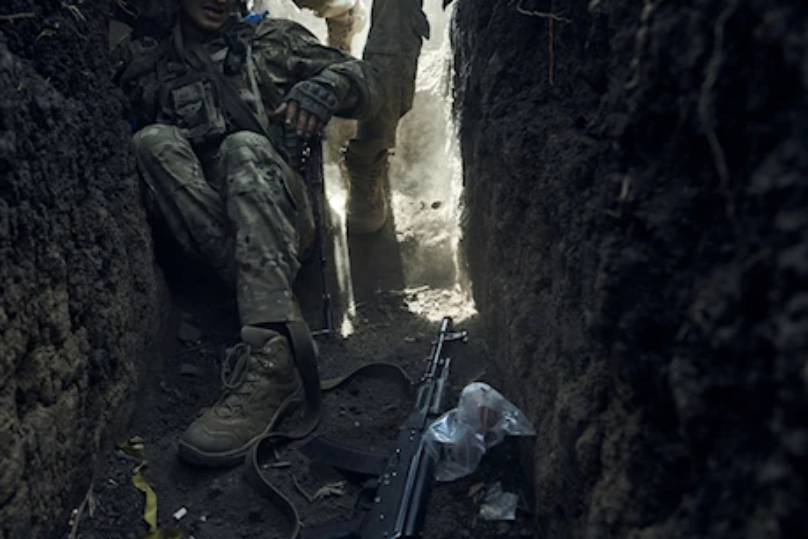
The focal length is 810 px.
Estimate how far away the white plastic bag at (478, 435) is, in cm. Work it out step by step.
Opposite edges: (434, 477), (528, 419)
True size ≈ 30.6 cm
Apparent size = √((528 - 434)² + (477 - 419)²) = 110 px
Distance from the camera = focal length × true size / apparent size = 810 × 30.6 / 110 = 225.3 cm
